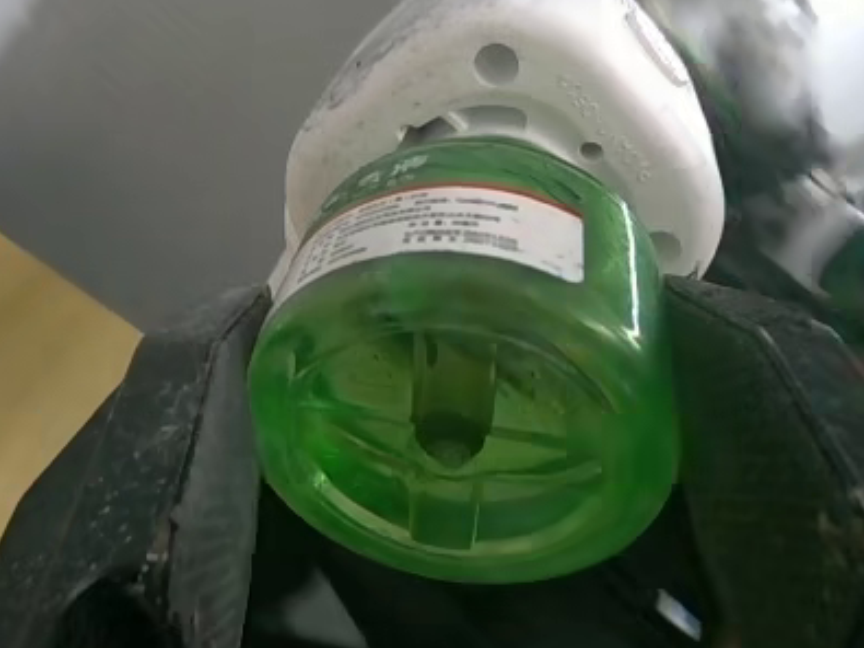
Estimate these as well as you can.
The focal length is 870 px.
Not the length, the width: how wide is the green liquid bottle in cm? 4.2 cm
